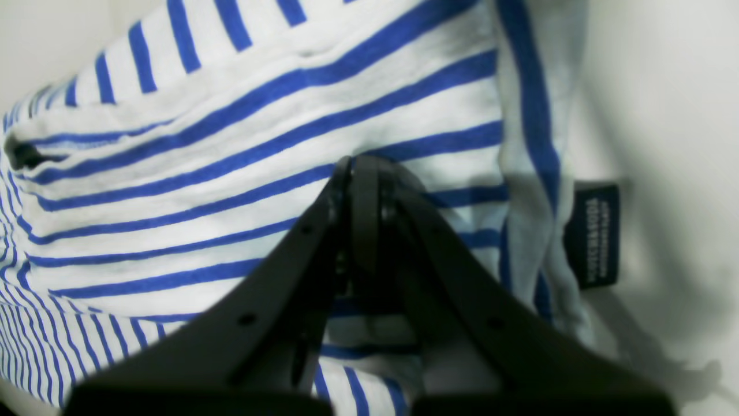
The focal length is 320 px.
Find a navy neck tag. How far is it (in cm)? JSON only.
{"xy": [593, 226], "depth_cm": 10.6}
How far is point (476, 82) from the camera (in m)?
0.104
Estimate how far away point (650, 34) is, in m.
0.088
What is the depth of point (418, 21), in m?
0.104
